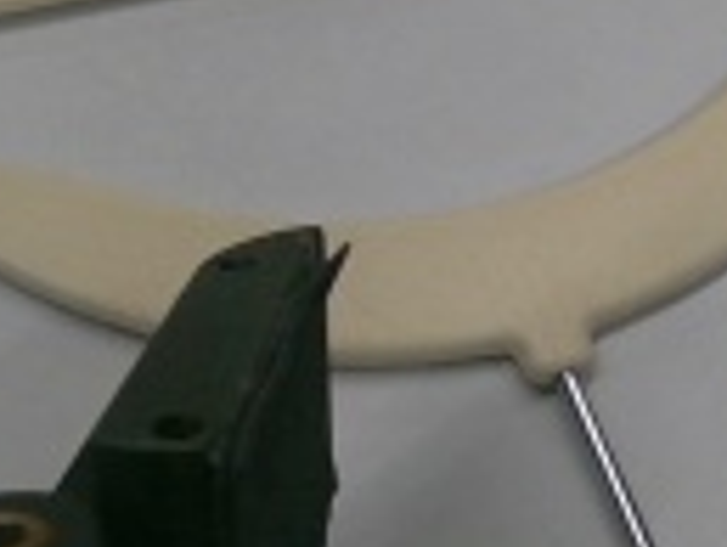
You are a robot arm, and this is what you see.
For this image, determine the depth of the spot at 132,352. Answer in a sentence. The camera sees the spot at 132,352 at a depth of 14 centimeters.
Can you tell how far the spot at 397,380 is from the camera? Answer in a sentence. The spot at 397,380 lies at roughly 14 centimeters from the camera.
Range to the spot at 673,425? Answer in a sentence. From the lens, the spot at 673,425 is about 14 centimeters away.
